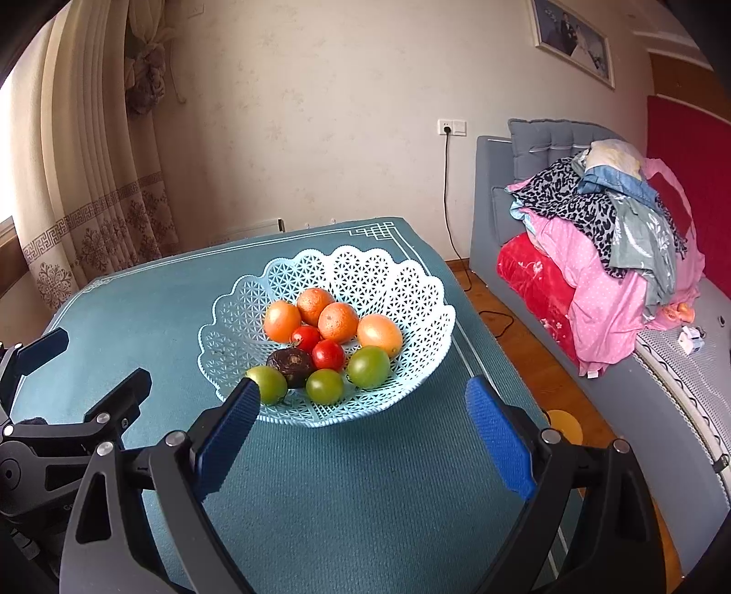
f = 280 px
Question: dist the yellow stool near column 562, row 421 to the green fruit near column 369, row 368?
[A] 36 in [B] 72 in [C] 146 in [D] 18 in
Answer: [A]

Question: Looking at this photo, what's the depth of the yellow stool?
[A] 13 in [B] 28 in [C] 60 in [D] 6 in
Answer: [B]

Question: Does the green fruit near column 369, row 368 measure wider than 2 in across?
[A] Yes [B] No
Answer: [B]

